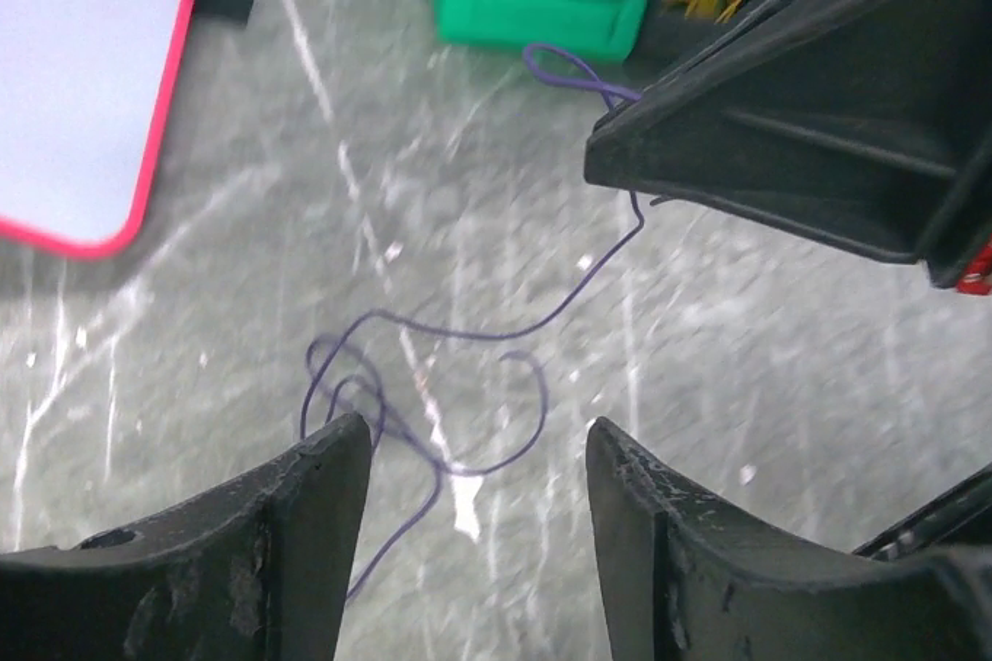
- Would the whiteboard near <29, 80> have to move rightward in the picture to reach its centre?
- yes
- Turning the photo upside down by flipping it top to bottom, on which side would the whiteboard near <29, 80> appear, right or left?
- left
